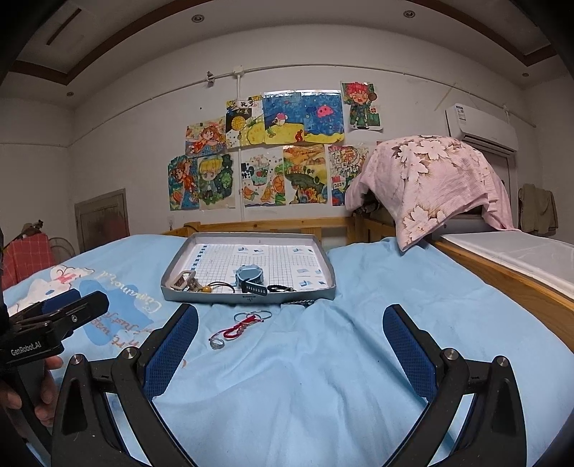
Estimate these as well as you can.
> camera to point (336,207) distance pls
132.9 centimetres or so.
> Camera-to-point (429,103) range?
Estimated at 111.6 centimetres.
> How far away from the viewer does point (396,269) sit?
Maybe 41.8 centimetres.
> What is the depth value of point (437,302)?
Around 25.7 centimetres.
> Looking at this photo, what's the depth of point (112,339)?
Approximately 24.6 centimetres.
